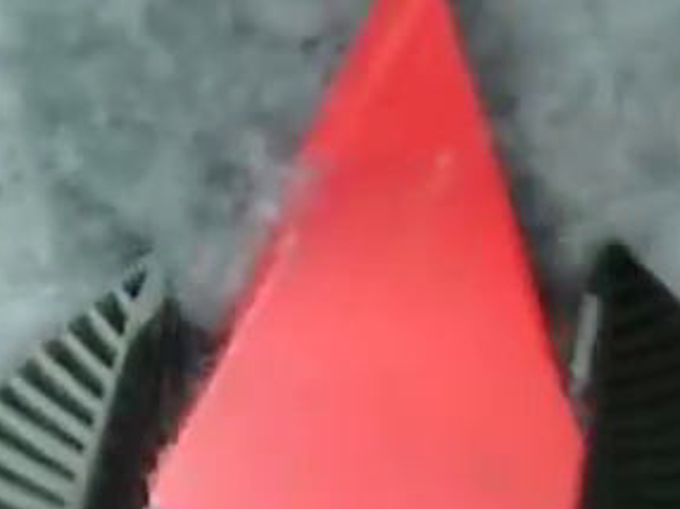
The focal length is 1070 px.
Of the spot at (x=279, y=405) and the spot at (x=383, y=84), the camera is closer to the spot at (x=383, y=84).
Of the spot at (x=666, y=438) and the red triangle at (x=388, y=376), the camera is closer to the spot at (x=666, y=438).
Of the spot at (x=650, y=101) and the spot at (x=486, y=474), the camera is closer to the spot at (x=650, y=101).
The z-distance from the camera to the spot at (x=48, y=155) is 10 cm.
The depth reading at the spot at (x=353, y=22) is 10 cm.
